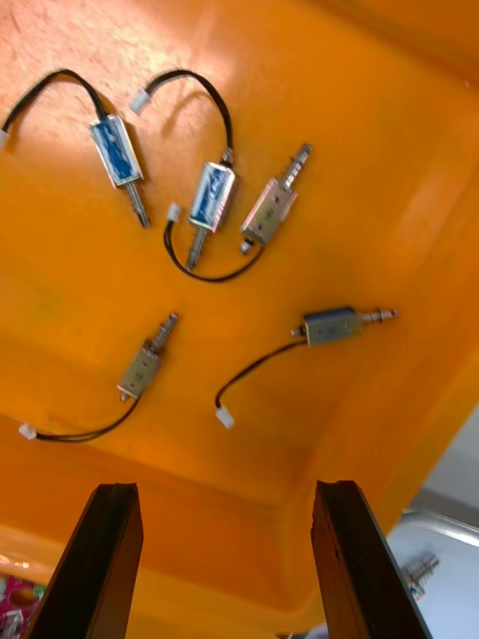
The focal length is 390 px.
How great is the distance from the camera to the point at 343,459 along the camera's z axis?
217mm

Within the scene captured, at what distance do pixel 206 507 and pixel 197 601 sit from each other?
0.052 m

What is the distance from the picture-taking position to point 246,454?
25.0 centimetres

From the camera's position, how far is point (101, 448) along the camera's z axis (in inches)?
9.79

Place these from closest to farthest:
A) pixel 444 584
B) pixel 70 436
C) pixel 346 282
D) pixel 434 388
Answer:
pixel 434 388 → pixel 346 282 → pixel 70 436 → pixel 444 584

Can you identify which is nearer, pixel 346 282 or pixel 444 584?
pixel 346 282

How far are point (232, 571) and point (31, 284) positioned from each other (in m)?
0.193

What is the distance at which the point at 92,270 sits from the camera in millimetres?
214

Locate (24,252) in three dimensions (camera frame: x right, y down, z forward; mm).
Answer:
(-111, -31, 211)

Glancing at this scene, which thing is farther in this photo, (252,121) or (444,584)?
(444,584)

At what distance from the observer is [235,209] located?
20.4 centimetres

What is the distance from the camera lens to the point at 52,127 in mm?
192

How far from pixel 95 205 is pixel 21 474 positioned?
0.153 m

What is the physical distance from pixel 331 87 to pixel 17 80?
0.494ft

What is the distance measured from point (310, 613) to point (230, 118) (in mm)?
255

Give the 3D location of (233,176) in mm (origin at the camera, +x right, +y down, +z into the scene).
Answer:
(1, -63, 186)

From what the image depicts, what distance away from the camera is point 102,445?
0.248 meters

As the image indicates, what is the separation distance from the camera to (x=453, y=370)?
0.164 m

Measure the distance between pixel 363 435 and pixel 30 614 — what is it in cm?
27.9

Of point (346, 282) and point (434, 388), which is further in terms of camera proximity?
point (346, 282)

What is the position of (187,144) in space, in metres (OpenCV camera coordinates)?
(-0.021, -0.082, 0.194)

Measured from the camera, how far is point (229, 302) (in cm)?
21.9

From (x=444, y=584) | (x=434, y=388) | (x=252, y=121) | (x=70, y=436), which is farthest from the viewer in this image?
(x=444, y=584)
